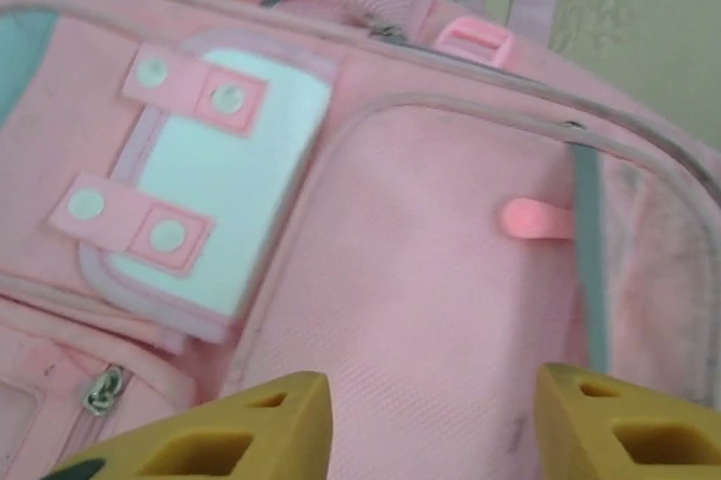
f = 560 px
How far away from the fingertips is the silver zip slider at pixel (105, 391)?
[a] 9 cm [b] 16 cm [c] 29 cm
[b] 16 cm
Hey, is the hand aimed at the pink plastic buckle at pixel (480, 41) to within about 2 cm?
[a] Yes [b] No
[b] No
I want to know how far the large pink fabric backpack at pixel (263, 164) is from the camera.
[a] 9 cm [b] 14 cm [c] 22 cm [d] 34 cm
[c] 22 cm
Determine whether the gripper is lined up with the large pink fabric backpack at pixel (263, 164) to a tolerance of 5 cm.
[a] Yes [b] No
[b] No
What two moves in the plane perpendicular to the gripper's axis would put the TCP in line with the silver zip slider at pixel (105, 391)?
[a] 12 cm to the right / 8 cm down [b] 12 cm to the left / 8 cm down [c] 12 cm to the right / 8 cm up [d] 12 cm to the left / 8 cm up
[b] 12 cm to the left / 8 cm down
